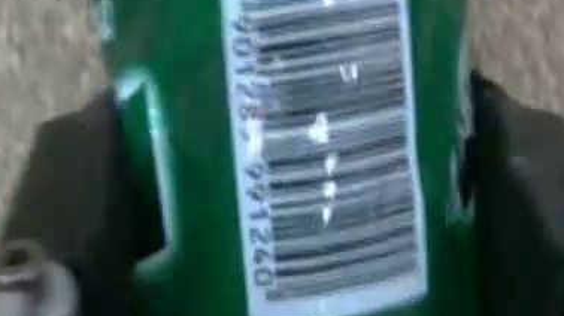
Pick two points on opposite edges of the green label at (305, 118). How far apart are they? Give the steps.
Actual size: about 4.8 cm
Edges: (125, 129), (469, 108)
Size in pixels = sqrt((469 - 125)^2 + (129 - 108)^2) = 345 px
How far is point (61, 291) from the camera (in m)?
0.083
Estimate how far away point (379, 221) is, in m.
0.093
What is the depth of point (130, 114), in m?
0.101
